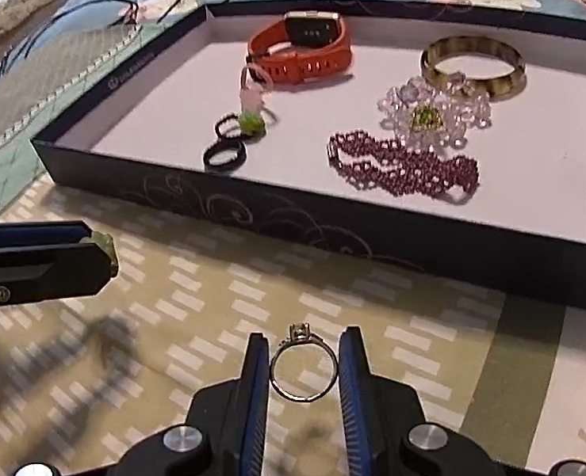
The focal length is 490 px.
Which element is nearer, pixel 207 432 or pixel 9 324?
pixel 207 432

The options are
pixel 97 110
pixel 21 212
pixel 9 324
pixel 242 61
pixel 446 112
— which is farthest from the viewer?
pixel 242 61

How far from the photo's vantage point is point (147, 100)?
0.313 m

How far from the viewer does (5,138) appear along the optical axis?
33.3 centimetres

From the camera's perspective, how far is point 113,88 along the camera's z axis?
11.50 inches

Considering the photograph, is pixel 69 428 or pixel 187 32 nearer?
pixel 69 428

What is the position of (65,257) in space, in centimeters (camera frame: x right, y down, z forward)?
(-7.4, 0.6, 14.6)

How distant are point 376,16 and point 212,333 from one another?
0.233 meters

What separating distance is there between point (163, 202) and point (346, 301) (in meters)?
0.101

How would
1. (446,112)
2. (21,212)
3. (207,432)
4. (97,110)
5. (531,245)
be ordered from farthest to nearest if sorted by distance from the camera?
(97,110), (21,212), (446,112), (531,245), (207,432)

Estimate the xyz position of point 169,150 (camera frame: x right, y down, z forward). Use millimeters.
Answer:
(-69, -48, 262)

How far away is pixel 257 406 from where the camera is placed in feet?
0.305

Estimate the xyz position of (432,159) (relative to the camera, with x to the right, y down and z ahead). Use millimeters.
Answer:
(63, -35, 211)

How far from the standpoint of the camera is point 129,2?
2.713 ft

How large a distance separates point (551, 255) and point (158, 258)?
15.6 centimetres

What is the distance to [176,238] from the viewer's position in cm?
21.3

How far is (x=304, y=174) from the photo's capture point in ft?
0.735

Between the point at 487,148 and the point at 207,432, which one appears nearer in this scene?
the point at 207,432

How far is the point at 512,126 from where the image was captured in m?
0.219

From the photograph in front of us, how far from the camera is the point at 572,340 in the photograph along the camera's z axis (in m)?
0.141

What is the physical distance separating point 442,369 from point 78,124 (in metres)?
0.246

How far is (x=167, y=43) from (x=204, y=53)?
0.032 metres

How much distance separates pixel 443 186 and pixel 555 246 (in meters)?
0.071
